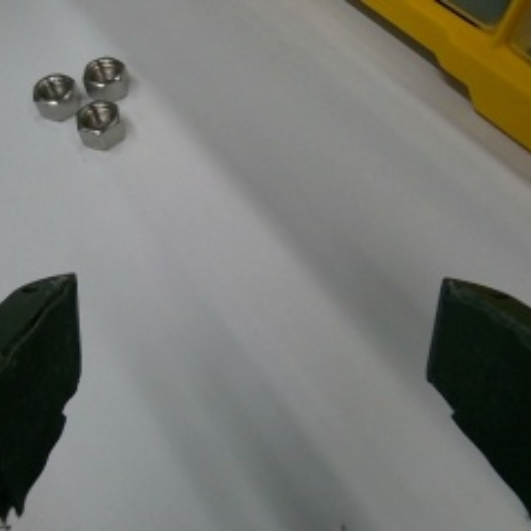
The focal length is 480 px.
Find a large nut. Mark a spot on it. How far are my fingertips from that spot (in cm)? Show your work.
Where the fingertips would meet: pixel (245, 293), depth: about 11.2 cm
Large nut: pixel (56, 96), depth: about 24.9 cm
Forward = object depth - fingertip depth = 24.9 - 11.2 = 13.7 cm
Right of the fingertips: about -8.7 cm
Down from the fingertips: about -9.4 cm
Distance = sqrt(forward^2 + right^2 + down^2) = sqrt(13.7^2 + (-8.7)^2 + (-9.4)^2) = 18.8 cm
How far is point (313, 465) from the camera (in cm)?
16.1
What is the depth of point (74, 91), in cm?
24.5
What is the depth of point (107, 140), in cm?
23.3
